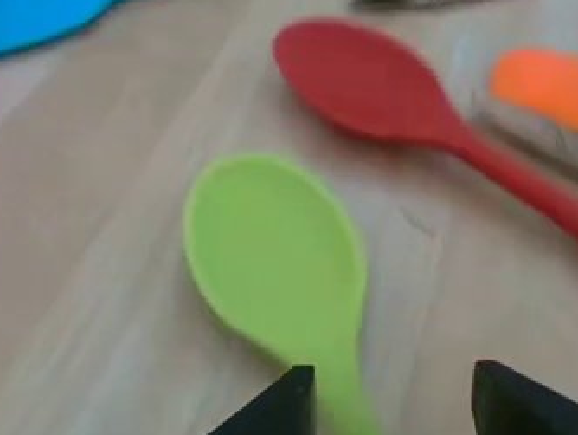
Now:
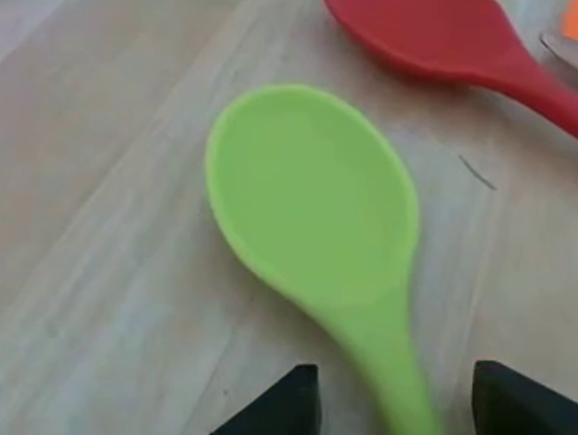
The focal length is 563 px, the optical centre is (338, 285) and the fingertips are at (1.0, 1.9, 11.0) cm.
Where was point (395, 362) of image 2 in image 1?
[347, 398]
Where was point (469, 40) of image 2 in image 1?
[409, 105]
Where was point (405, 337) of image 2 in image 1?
[356, 375]
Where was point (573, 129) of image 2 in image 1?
[502, 182]
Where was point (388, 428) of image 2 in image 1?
out of view
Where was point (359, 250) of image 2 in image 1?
[314, 302]
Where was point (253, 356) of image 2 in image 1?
[230, 397]
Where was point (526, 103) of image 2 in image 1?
[461, 159]
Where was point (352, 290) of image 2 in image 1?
[310, 336]
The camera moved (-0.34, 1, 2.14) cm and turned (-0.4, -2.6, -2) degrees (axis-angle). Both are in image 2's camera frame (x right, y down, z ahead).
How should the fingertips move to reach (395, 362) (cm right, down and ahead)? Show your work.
Match in image 1: (347, 398)
Lens distortion: small
With the camera's turn undone = (347, 398) rotated by (0.4, 2.6, 2) degrees = (369, 395)
Parallax in y = 395 − 362 = 33 px
Pixels from centre = 395 − 285 = 110 px
Depth = (focal length × move down − pixels from centre × move ahead) ÷ parallax = (563 × 1 − 110 × 2.14) ÷ 33 = (563 − 235.4) ÷ 33 = 327.6 ÷ 33 = 9.9 cm
Right of the camera = (x − centre x) × depth ÷ focal length = (395 − 338) × 9.9 ÷ 563 = 1.0 cm
Down from the camera = (y − centre y) × depth ÷ focal length = (362 − 285) × 9.9 ÷ 563 = 1.4 cm
From the fingertips = (right, down, depth) − fingertips = (1.0, 1.4, 9.9) − (1.0, 1.9, 11.0) = (0.0, -0.5, -1.1) cm
Between the fingers? yes
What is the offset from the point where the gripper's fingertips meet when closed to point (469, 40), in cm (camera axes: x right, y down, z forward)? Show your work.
Match in image 1: (409, 105)
Lens distortion: small
With the camera's turn undone = (409, 105) rotated by (0.4, 2.6, 2) degrees = (442, 102)
Parallax in y = 102 − 40 = 62 px
Pixels from centre = 102 − 285 = -183 px
Depth = (focal length × move down − pixels from centre × move ahead) ÷ parallax = (563 × 1 − (-183) × 2.14) ÷ 62 = (563 − (-391.62)) ÷ 62 = 954.62 ÷ 62 = 15.4 cm
Right of the camera = (x − centre x) × depth ÷ focal length = (469 − 338) × 15.4 ÷ 563 = 3.6 cm
Down from the camera = (y − centre y) × depth ÷ focal length = (40 − 285) × 15.4 ÷ 563 = -6.7 cm
From the fingertips = (right, down, depth) − fingertips = (3.6, -6.7, 15.4) − (1.0, 1.9, 11.0) = (2.6, -8.6, 4.4) cm
Between the fingers? no
